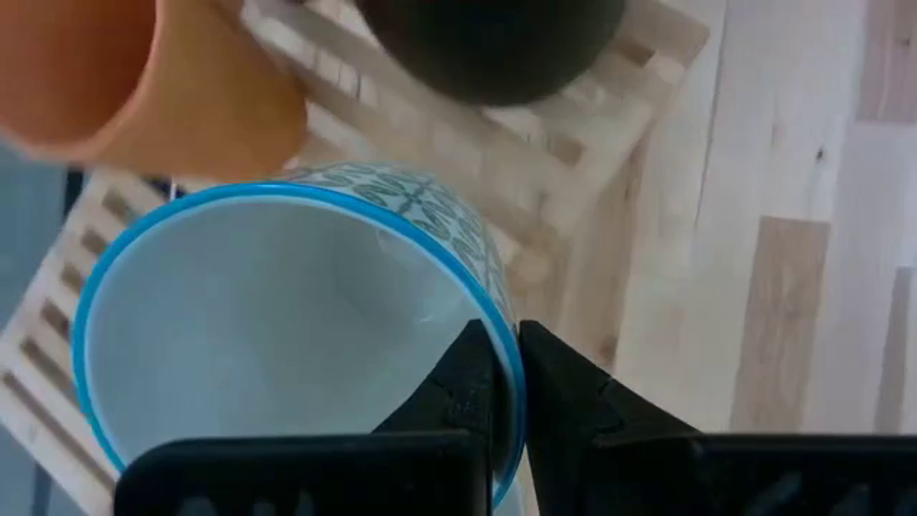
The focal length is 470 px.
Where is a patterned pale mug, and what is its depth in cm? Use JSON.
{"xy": [284, 295], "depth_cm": 14.4}
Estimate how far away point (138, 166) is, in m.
0.19
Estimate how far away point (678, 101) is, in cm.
40.7
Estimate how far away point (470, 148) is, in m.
0.25
